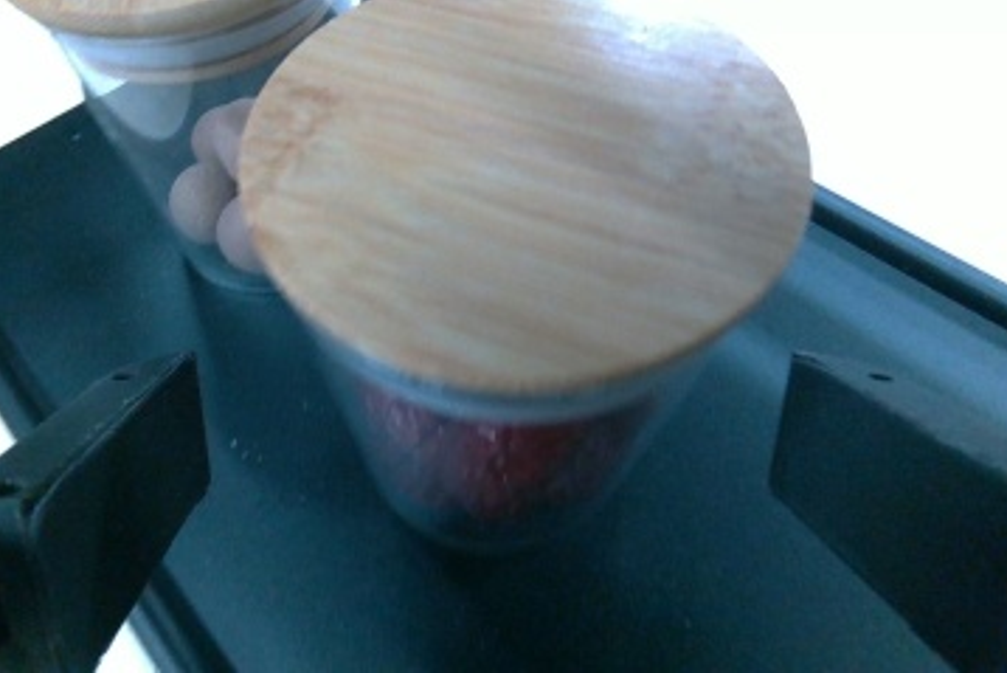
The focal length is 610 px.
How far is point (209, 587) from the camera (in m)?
0.133
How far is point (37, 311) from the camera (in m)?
0.173
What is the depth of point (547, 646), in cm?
12.4
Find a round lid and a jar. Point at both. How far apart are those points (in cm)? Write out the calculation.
Round lid: pixel (527, 184), depth ≈ 7.0 cm
Jar: pixel (172, 57), depth ≈ 10.5 cm
Gap across the image ≈ 6.4 cm
Depth gap = 10.5 - 7.0 = 3.5 cm
Distance = sqrt(gap across the image^2 + depth gap^2) = sqrt(6.4^2 + 3.5^2) = 7.3 cm
